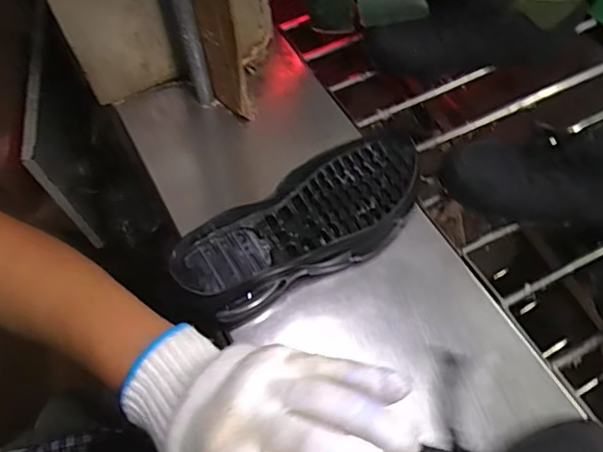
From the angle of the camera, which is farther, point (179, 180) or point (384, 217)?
point (179, 180)

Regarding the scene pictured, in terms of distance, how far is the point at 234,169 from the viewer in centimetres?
74.7

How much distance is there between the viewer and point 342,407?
272 millimetres

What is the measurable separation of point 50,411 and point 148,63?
410 mm

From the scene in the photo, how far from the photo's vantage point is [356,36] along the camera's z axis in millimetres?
730

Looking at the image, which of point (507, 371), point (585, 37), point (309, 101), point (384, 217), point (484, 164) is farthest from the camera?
point (585, 37)

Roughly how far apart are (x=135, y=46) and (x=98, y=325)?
0.38 meters

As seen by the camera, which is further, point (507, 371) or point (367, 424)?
point (507, 371)

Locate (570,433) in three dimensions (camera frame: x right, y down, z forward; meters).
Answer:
(0.177, 0.136, 0.352)

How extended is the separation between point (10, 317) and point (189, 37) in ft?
1.09

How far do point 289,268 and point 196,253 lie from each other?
9.2 cm

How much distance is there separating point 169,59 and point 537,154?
42.9 cm

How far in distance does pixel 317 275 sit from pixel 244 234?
8.2 centimetres

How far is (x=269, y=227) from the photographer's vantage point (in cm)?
53.2

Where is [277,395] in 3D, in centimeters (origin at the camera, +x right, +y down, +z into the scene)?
(-1.3, 9.2, 29.1)

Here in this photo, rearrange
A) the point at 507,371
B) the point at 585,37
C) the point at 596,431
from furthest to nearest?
the point at 585,37 > the point at 507,371 > the point at 596,431

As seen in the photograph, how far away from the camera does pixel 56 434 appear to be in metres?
0.57

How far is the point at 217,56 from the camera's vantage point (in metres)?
0.56

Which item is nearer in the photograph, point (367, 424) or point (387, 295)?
point (367, 424)

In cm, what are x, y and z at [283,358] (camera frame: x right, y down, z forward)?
(-1.1, 7.7, 31.0)

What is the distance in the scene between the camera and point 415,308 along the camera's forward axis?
1.691ft

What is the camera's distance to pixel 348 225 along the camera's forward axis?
53.9 cm

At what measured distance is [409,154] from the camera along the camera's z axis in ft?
1.81
